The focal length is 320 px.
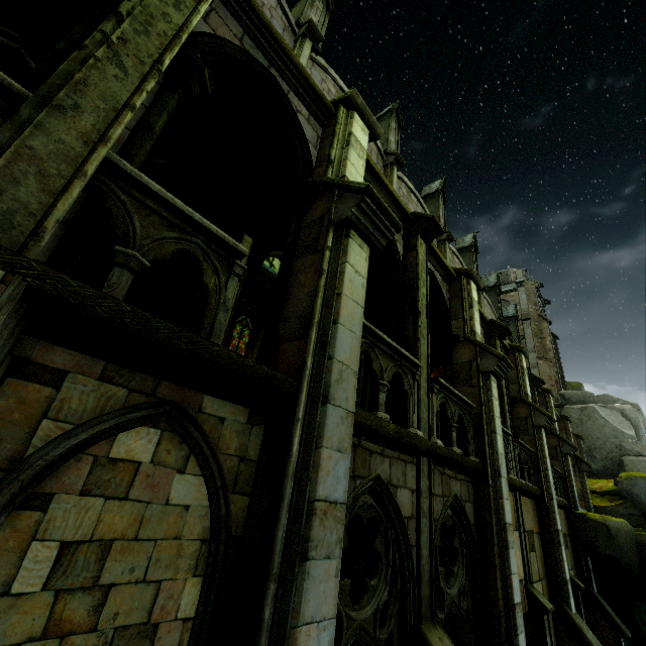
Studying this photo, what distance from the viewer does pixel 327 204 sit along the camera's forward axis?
15.6 ft

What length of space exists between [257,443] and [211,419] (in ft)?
1.91

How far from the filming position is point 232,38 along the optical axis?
471cm

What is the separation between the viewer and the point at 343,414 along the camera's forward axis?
3.45m

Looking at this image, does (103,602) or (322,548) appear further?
(322,548)

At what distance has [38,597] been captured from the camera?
1.89 m

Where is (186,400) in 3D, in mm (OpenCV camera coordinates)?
(-1173, 662, 2770)

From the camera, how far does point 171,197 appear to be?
3.02 meters

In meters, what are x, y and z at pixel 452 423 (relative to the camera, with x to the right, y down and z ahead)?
(2.77, 2.15, 6.91)

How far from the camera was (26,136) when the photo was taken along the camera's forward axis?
224 centimetres

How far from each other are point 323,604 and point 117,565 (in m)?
1.66

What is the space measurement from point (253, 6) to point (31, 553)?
6.80 metres

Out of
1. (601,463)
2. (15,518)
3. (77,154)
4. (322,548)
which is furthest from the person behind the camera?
(601,463)

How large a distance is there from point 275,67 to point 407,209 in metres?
4.15

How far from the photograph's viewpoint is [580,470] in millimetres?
19609

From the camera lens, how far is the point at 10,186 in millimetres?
2115

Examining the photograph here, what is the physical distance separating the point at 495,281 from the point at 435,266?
22.7 metres

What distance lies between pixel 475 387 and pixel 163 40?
856cm

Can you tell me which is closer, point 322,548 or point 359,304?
point 322,548

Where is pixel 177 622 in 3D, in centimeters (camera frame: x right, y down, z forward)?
(-108, 221, 238)

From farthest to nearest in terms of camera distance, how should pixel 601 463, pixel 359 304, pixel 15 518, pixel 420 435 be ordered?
pixel 601 463
pixel 420 435
pixel 359 304
pixel 15 518

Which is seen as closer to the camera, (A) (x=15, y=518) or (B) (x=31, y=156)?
(A) (x=15, y=518)

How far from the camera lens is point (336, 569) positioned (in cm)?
291
